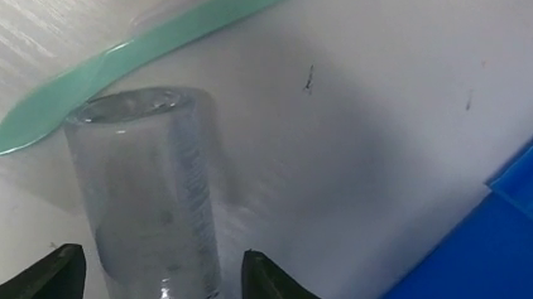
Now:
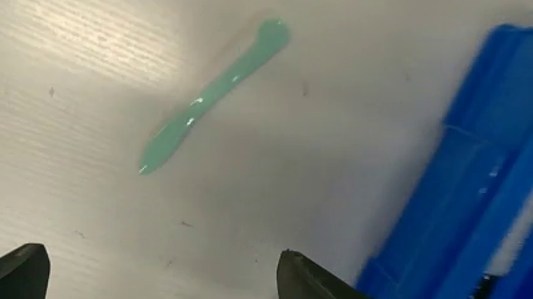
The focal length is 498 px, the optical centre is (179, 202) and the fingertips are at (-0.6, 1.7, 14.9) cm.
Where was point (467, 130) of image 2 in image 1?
out of view
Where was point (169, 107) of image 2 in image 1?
[71, 44]
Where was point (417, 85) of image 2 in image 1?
[477, 118]
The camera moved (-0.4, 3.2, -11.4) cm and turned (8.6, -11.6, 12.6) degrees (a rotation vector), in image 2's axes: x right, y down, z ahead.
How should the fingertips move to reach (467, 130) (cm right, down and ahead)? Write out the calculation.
Same point in image 1: out of view, so can't triangulate
Estimated depth ~ 23.4 cm
Right of the camera ~ 13.7 cm
Down from the camera ~ -3.4 cm
From the fingertips = (right, down, depth) - fingertips = (13.7, -3.4, 23.4) - (-0.6, 1.7, 14.9) = (14.3, -5.1, 8.5) cm
Would closing now pinch that exact spot? no
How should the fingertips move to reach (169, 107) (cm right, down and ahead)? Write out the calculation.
Same point in image 1: (71, 44)
Lens distortion: small
Without the rotation = (71, 44) rotated by (-8.6, 11.6, -12.6) degrees = (153, 141)
Disparity in y = 141 - 107 = 34 px
Pixels from centre = 141 - 202 = -61 px
Depth = (focal length * move down - pixels from centre * move ahead) / disparity = (498 * 3.2 - (-61) * (-11.4)) / 34 = (1593.6 - 695.4) / 34 = 898.2 / 34 = 26.4 cm
Right of the camera = (x - centre x) * depth / focal length = (169 - 179) * 26.4 / 498 = -0.5 cm
Down from the camera = (y - centre y) * depth / focal length = (107 - 202) * 26.4 / 498 = -5.0 cm
From the fingertips = (right, down, depth) - fingertips = (-0.5, -5.0, 26.4) - (-0.6, 1.7, 14.9) = (0.1, -6.7, 11.5) cm
Would closing now pinch that exact spot? no
